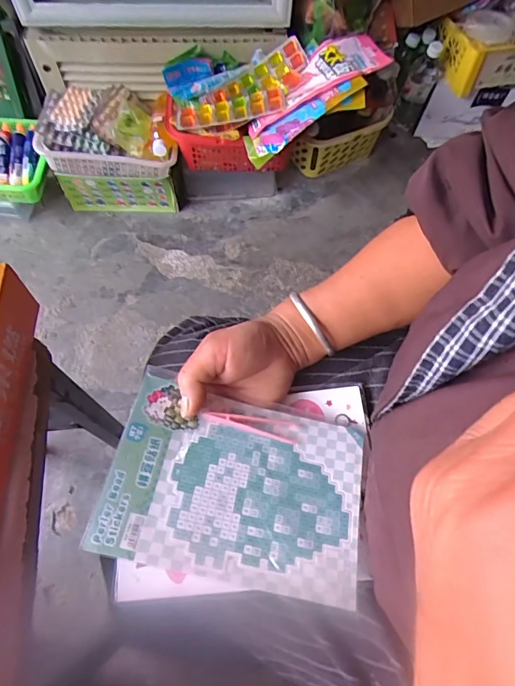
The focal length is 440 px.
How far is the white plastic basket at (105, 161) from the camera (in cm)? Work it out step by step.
Edges: (39, 118), (168, 176)
True size ≈ 30.3 cm
Apparent size = sqrt((168 - 39)^2 + (176 - 118)^2) = 141 px
Depth = focal length * true size / apparent size = 440 * 30.3 / 141 = 94.6 cm
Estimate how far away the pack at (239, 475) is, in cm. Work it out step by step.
Edges: (86, 527), (356, 609)
True size ≈ 20.4 cm
Apparent size = sqrt((356 - 86)^2 + (609 - 527)^2) = 282 px
Depth = focal length * true size / apparent size = 440 * 20.4 / 282 = 31.8 cm
